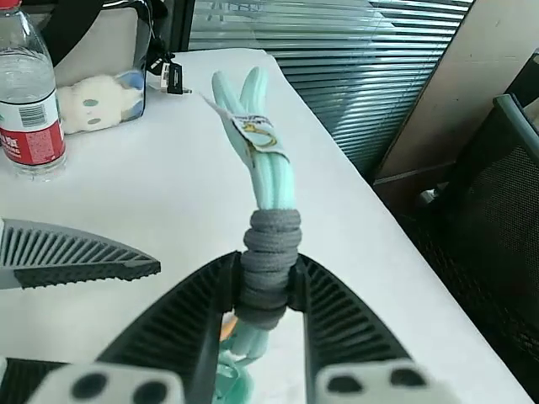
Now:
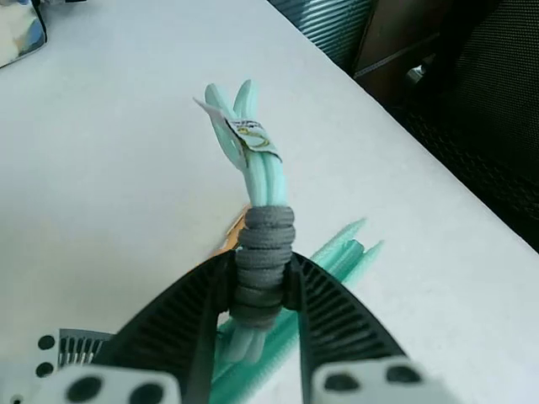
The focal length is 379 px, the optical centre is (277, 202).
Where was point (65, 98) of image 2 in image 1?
[147, 163]
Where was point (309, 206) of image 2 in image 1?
hidden
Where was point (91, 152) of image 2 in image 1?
[158, 209]
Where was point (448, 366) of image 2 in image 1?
out of view
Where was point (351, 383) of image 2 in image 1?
on the gripper
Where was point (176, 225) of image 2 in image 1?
hidden
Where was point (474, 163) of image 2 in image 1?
[471, 284]
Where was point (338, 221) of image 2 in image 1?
hidden
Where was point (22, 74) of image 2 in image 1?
[118, 137]
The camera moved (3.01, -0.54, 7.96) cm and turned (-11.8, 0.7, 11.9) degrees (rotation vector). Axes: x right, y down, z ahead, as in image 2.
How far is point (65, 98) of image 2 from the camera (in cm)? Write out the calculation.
Match in image 1: (147, 163)
Lens distortion: small
Corrected for the turn = (147, 163) rotated by (11.8, -0.7, -11.9) degrees = (123, 111)
Shift in x = 123 − 65 = 58 px
Pixels from centre = 123 − 277 = -154 px
Depth = (focal length × move right − pixels from centre × move ahead) ÷ shift = (379 × 3.01 − (-154) × 7.96) ÷ 58 = (1140.79 − (-1225.84)) ÷ 58 = 2366.63 ÷ 58 = 40.8 cm
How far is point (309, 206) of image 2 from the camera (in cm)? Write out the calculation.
Match in image 1: hidden, so can't triangulate
Depth by eye ≈ 40.6 cm
